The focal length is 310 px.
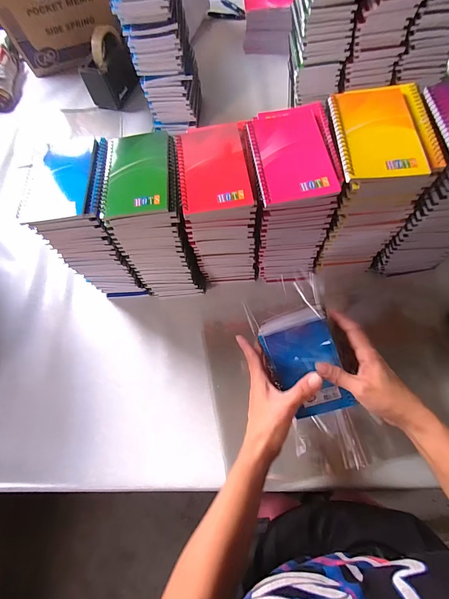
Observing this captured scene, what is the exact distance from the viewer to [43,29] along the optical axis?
736 millimetres

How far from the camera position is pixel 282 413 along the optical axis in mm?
331

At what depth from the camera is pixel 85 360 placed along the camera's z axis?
52.7 cm

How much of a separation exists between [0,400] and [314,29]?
2.756 ft

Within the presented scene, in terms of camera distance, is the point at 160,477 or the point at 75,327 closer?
the point at 160,477

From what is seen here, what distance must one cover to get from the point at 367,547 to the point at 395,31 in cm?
78.2

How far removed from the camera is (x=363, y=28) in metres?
0.539

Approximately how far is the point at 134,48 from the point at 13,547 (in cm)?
151.0

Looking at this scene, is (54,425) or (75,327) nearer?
(54,425)

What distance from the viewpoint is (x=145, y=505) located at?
118.8cm

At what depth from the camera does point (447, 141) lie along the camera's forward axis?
0.321 meters

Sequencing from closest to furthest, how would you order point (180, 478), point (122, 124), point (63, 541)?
point (180, 478)
point (122, 124)
point (63, 541)

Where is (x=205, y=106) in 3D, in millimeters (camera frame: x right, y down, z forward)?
(-47, -465, 737)

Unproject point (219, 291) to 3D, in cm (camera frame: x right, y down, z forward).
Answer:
(-0.9, -1.4, 54.7)

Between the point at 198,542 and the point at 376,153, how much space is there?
17.37 inches

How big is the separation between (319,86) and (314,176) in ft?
1.415

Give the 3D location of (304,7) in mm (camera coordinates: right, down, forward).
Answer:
(138, -503, 527)

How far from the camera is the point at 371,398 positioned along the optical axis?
0.341m

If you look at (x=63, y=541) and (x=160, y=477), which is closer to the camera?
(x=160, y=477)

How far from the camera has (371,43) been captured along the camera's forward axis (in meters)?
0.557

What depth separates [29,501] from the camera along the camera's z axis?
1.103 meters

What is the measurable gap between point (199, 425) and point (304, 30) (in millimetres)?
701

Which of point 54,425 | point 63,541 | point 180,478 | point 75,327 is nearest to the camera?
point 180,478
